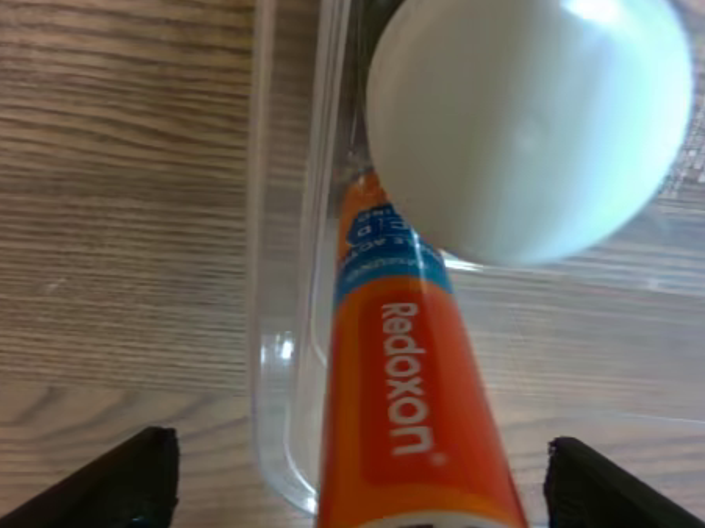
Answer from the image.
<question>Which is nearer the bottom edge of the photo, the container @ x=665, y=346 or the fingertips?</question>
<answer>The fingertips.</answer>
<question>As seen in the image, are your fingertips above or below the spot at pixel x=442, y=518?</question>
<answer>Above.</answer>
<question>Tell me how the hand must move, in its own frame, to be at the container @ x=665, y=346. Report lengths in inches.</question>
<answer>4.8 inches to the right, 1.6 inches down and 3.8 inches forward.</answer>
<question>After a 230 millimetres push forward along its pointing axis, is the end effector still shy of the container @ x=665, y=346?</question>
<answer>No.</answer>
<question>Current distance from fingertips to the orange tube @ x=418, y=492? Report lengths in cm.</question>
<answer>4.2 centimetres.</answer>
